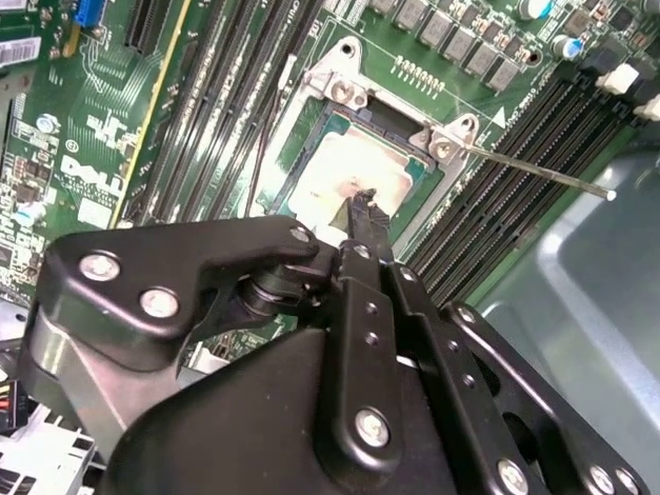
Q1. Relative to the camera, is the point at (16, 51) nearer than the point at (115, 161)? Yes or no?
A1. Yes

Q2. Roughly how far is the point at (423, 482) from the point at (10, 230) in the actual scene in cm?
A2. Approx. 21.3 cm

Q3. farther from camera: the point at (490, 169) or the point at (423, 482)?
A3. The point at (490, 169)

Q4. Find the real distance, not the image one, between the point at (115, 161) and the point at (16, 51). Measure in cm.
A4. Approx. 6.1 cm

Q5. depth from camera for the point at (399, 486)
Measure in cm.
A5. Approx. 6.4 cm

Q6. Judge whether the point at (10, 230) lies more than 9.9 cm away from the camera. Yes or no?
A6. Yes

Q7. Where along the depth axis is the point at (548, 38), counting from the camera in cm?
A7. Approx. 15.1 cm

